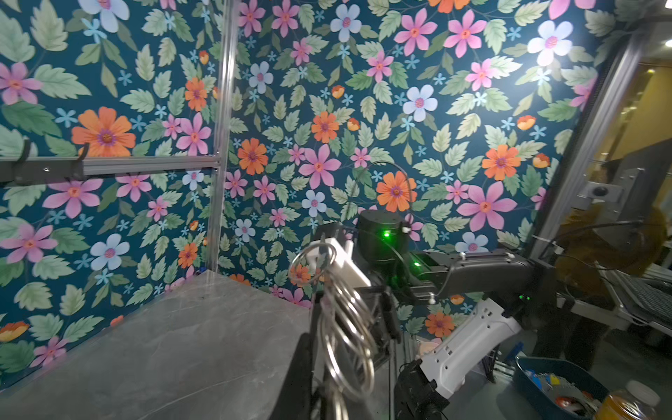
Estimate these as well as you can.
Q: how far away is the spot at (198, 16) from the camera in this shot
A: Roughly 25.6 inches.
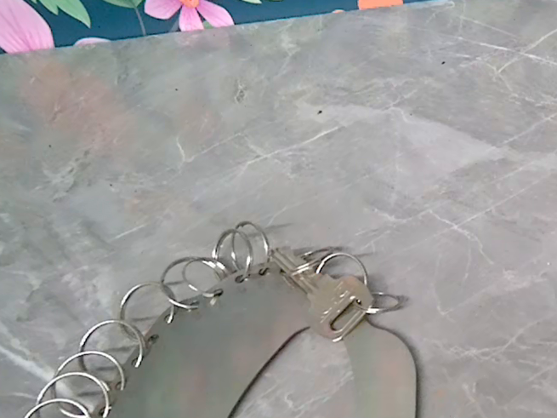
Q: how far away is the spot at (302, 254) from the camera in this shot
A: Roughly 10.6 inches.
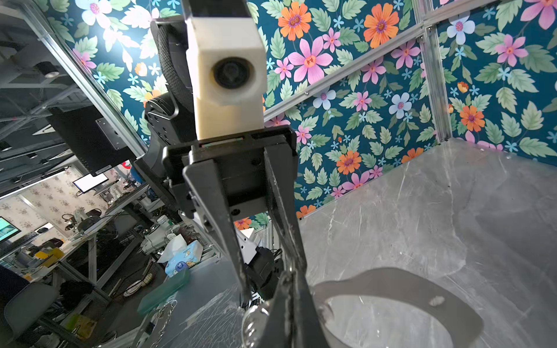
Q: how far away is the spot at (394, 219) from the camera in this shot
A: Roughly 21.5 inches.
